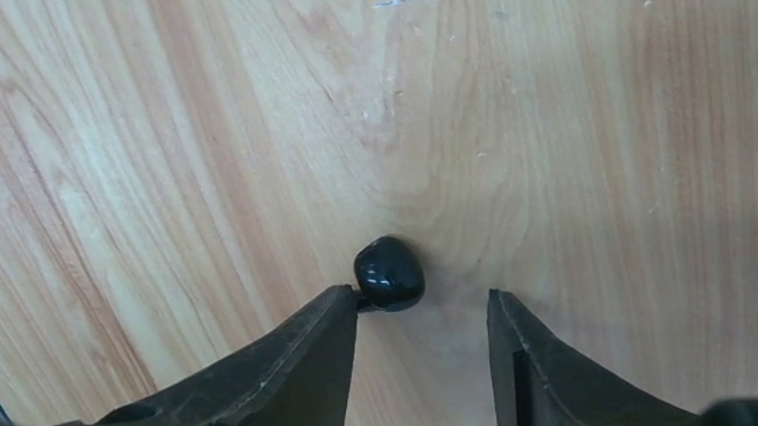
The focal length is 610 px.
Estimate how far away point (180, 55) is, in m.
0.138
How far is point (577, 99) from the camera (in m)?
0.125
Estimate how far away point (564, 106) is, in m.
0.126
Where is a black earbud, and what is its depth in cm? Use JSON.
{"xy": [388, 270], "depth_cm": 14.6}
